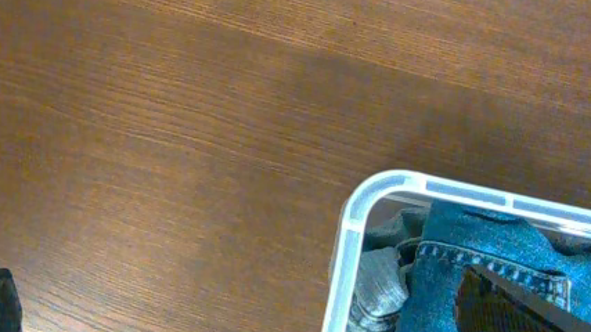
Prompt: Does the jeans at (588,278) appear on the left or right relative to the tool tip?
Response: right

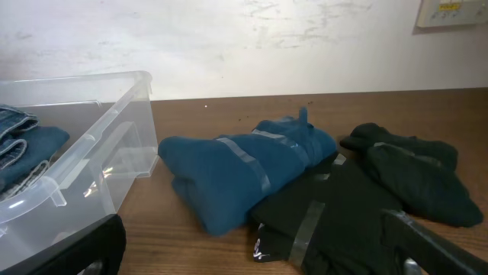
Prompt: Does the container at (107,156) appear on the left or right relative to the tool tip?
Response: left

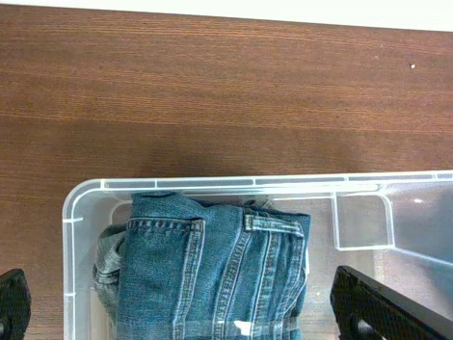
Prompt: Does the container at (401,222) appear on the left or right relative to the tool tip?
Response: right

